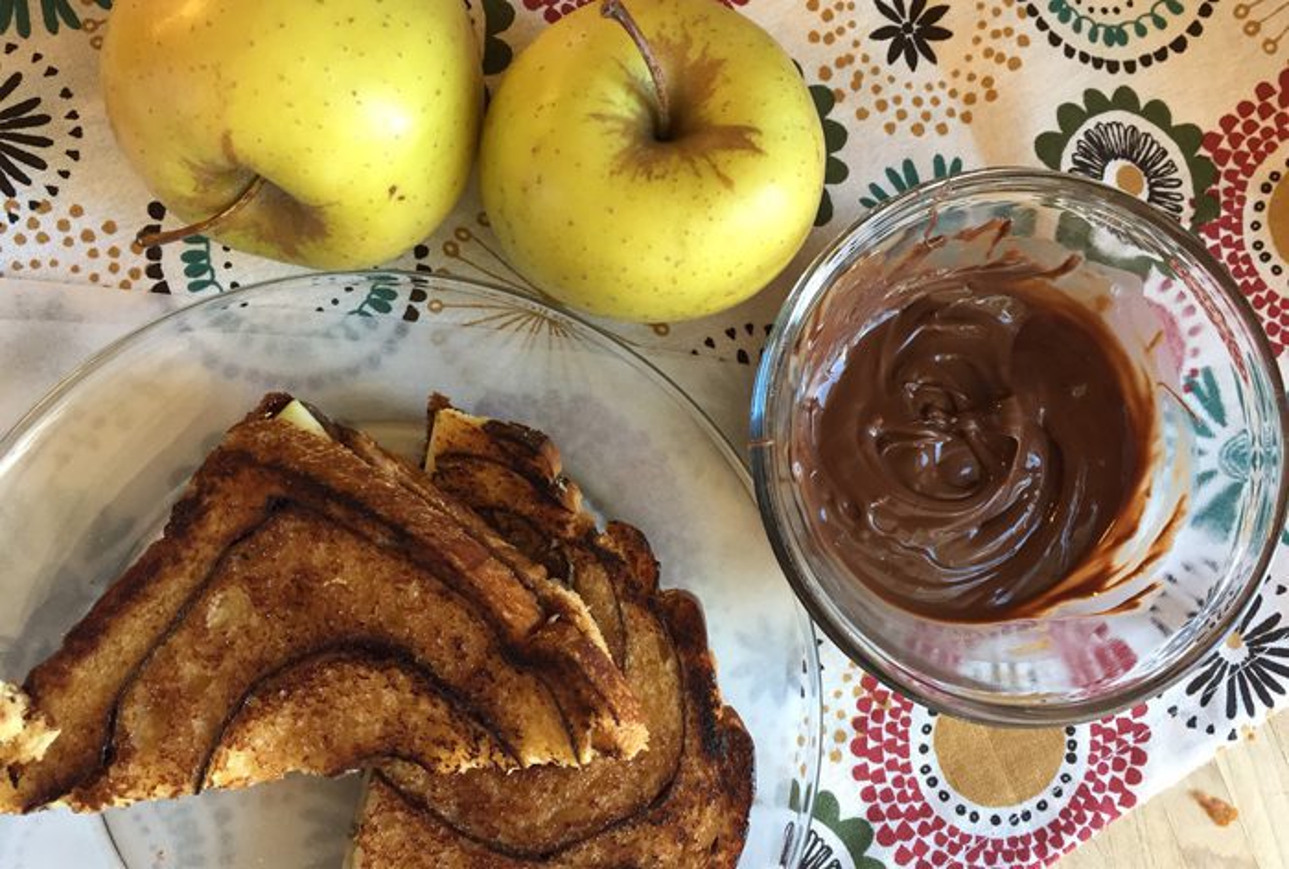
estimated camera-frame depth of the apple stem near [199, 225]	0.345 meters.
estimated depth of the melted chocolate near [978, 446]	0.366 meters.
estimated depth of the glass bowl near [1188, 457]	0.377 meters.
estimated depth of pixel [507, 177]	0.351 meters.
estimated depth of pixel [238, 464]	0.354 meters.
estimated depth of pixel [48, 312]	0.378 meters.
